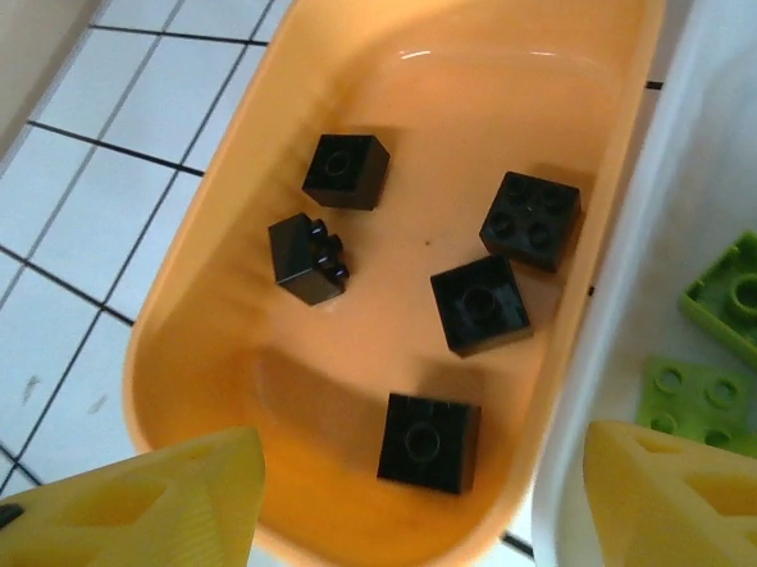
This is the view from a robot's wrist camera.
lateral offset of the white plastic tray at [716, 145] from the gripper fingers, in centimetres?
Answer:
11.8 centimeters to the right
How much does the wrist need to advance for the fingertips to be even with the white plastic tray at [716, 145], in centimetres?
Answer:
13.0 centimeters
Does the TCP fall short of the shallow orange plastic tray at [384, 30] after 10 centimeters along its heading?
Answer:
yes
Give the up/down error between the gripper's forward axis and the shallow orange plastic tray at [384, 30], measured in the wrist camera view. (Unit: centimetres)
Answer:
6.5 centimeters up
